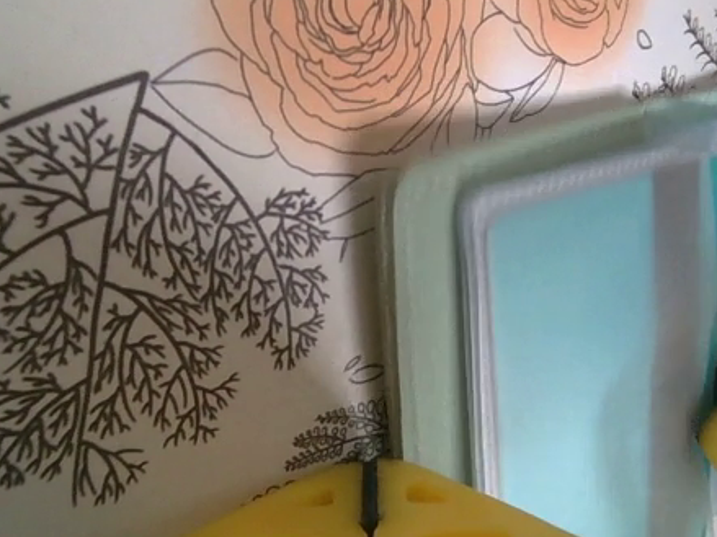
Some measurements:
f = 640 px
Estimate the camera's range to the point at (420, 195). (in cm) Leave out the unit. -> 8.4
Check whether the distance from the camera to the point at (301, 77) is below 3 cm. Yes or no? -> no
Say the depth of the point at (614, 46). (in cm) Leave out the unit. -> 10.7
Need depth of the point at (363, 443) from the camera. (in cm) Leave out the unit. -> 9.4
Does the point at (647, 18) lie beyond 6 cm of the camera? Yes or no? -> yes
